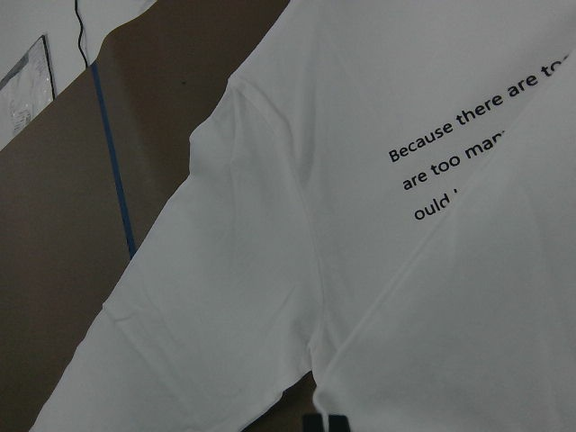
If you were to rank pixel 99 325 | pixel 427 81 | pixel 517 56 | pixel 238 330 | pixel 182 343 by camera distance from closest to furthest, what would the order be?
1. pixel 517 56
2. pixel 427 81
3. pixel 238 330
4. pixel 182 343
5. pixel 99 325

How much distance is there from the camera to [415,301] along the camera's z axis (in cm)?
22.5

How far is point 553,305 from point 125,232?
1.260 feet

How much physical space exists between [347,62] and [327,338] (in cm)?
21.4

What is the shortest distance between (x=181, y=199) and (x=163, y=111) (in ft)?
0.331

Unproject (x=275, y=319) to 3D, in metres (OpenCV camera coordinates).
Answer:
(-0.011, 0.084, 0.334)

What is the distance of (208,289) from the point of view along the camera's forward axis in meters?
0.373

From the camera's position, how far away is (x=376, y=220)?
0.301m

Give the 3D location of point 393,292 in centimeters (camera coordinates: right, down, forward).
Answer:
(5.7, 4.2, 22.7)

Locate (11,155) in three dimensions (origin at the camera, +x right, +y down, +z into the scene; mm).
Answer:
(-393, -84, 587)

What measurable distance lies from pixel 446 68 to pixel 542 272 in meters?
0.149

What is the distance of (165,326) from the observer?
0.394 m

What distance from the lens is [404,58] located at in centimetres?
30.5

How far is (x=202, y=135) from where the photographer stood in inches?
15.75

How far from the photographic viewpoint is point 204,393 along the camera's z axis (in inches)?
14.22

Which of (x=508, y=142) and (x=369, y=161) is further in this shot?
(x=369, y=161)

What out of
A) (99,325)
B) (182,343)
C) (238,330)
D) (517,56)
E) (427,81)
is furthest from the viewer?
(99,325)

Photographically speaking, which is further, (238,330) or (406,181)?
(238,330)

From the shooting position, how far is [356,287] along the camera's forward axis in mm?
303

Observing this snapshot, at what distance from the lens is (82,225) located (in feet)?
1.574

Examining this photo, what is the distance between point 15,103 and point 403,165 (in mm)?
822

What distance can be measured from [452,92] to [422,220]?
90 mm

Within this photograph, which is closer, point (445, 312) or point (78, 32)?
point (445, 312)
